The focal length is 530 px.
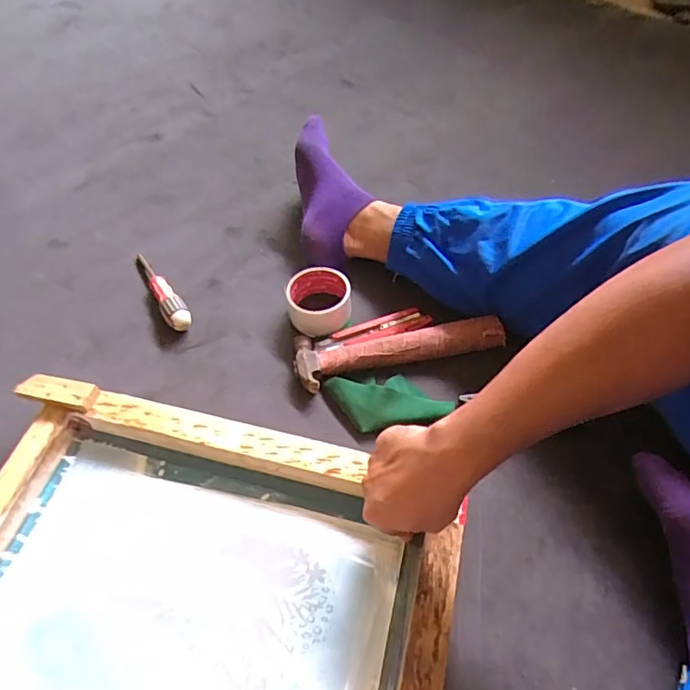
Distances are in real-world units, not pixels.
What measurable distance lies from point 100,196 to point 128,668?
670mm

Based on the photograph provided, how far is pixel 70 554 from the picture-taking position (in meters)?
0.54

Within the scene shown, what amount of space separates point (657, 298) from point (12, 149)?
1.04 meters

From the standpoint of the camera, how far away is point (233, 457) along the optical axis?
562 mm

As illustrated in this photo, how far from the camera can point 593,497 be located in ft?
1.75

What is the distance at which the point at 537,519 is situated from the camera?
544 mm

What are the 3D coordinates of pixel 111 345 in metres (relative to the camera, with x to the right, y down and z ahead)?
(-0.305, 0.001, 0.684)

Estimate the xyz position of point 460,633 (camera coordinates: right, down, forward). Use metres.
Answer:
(0.106, 0.266, 0.484)

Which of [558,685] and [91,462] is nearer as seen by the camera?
[558,685]

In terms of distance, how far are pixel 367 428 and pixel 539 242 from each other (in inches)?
11.15

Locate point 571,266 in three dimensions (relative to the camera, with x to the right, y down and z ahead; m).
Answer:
(0.244, -0.084, 0.566)

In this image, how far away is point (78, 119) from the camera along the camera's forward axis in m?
1.01

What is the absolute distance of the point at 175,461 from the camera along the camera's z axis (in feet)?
1.90

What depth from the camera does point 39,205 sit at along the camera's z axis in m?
0.83

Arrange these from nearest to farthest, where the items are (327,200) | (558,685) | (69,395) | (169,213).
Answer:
(558,685)
(69,395)
(327,200)
(169,213)

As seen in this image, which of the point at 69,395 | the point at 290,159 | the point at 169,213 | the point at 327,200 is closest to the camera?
the point at 69,395

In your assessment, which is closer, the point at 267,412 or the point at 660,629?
the point at 660,629

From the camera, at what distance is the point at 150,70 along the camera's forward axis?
40.55 inches

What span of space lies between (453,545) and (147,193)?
2.253 ft

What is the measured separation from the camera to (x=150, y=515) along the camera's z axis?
55.6 centimetres

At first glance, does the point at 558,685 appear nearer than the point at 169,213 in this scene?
Yes

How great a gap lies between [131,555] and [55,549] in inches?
3.09

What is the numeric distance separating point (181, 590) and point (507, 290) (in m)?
0.48
